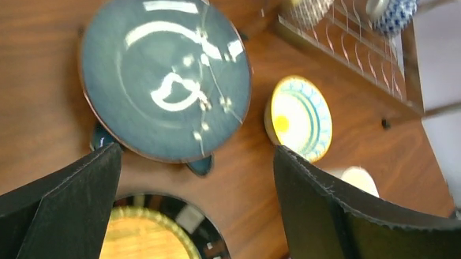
> Would the gripper's fingertips stop short of the dark teal plate located at x=165, y=73 on a forward move of 40 cm? Return a boolean.
False
> Would moving right or moving left take the gripper toward the dark teal plate located at x=165, y=73?
Left
> In the image, to move the blue star-shaped plate located at x=201, y=165 to the dark teal plate located at x=165, y=73, is the direction down or up?
Up
> Would the fingertips overshoot the level of the blue star-shaped plate located at x=201, y=165 were the gripper moved 20 cm forward along its axis? Return a boolean.
True
